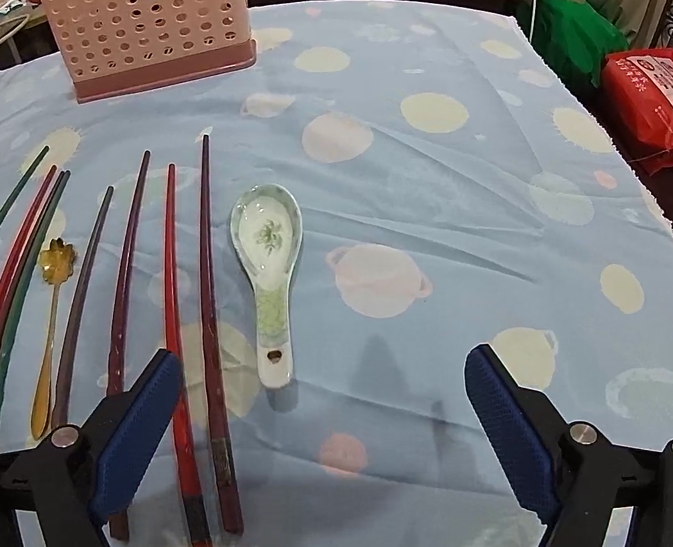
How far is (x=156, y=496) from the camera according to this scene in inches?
5.32

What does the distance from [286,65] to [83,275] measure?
243 millimetres

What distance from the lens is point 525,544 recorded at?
0.404ft

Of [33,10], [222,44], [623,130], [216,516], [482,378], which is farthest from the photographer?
[623,130]

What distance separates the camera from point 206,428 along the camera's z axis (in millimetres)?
153

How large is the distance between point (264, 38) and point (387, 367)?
0.347 metres

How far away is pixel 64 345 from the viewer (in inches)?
6.72

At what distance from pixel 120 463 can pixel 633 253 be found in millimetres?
277

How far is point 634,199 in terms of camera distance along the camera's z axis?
0.754ft

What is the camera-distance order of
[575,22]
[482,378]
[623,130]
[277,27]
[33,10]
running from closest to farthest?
[482,378] → [277,27] → [33,10] → [575,22] → [623,130]

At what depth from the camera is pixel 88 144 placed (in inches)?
10.28

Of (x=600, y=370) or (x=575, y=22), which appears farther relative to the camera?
(x=575, y=22)

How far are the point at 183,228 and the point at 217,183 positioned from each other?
0.125ft

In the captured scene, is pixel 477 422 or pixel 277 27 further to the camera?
pixel 277 27

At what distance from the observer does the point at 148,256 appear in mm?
202

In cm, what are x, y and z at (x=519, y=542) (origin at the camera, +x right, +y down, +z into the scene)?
(7.6, 11.3, 12.4)

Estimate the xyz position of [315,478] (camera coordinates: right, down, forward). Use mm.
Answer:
(-8, 82, 144)

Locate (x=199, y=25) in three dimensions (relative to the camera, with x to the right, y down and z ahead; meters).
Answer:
(-0.114, -0.207, 0.272)

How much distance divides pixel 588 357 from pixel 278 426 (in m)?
0.152

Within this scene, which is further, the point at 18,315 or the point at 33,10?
the point at 33,10

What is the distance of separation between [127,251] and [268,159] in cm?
10.4

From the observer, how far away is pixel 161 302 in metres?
0.186

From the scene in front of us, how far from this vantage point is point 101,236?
0.210 metres
